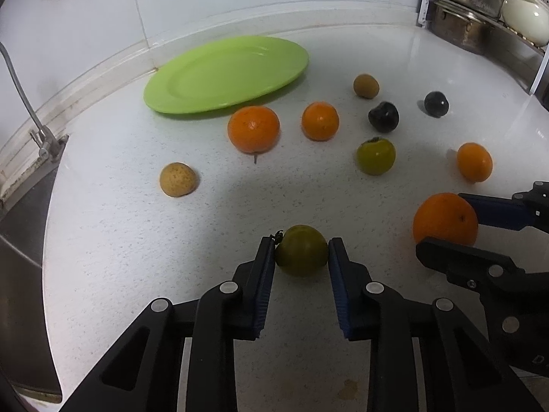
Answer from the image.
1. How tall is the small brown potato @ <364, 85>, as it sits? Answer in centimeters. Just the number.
2.2
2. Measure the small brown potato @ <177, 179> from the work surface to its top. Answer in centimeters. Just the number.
2.2
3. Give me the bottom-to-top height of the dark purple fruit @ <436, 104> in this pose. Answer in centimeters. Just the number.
2.4
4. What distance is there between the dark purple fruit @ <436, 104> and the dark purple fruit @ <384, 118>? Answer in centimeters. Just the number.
8.0
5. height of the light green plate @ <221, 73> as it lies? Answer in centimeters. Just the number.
1.8
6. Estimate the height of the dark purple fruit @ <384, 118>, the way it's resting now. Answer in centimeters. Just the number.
2.3
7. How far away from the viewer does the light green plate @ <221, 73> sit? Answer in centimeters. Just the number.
26.7
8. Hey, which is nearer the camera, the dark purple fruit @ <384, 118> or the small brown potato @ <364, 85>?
dark purple fruit
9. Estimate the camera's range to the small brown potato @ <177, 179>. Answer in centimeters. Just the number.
14.5
